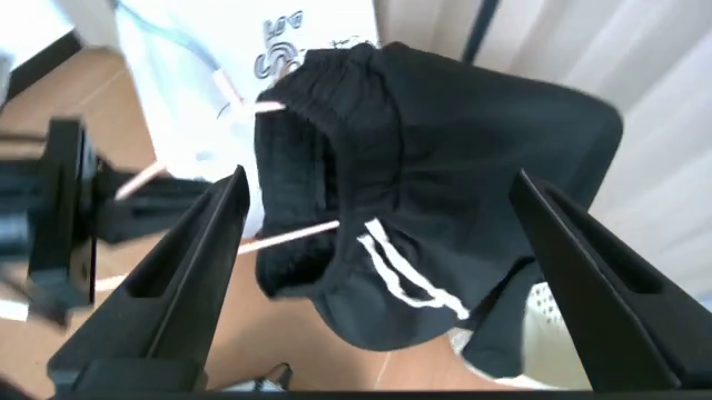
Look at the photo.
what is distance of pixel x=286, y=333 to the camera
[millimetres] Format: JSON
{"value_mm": 1169}
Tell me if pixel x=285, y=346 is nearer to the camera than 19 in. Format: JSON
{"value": false}
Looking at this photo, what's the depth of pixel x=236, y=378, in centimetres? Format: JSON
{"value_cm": 109.9}
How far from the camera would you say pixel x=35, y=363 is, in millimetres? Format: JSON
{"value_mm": 1058}
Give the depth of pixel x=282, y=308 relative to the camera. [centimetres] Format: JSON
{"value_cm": 120.0}
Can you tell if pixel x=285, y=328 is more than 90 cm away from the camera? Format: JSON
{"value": true}
